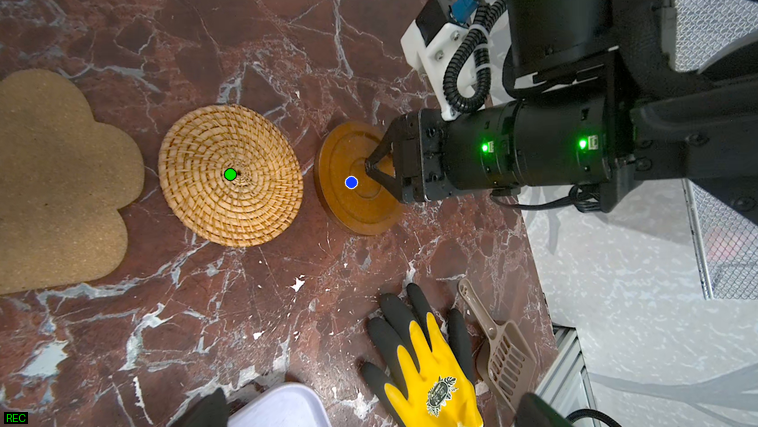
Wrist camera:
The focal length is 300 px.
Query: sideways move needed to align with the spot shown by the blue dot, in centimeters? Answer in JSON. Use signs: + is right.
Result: {"right_cm": -1.5}
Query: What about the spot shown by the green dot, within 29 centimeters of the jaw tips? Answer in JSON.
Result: {"answer": true}
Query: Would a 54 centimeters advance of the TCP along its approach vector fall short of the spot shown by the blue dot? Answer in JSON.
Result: {"answer": false}
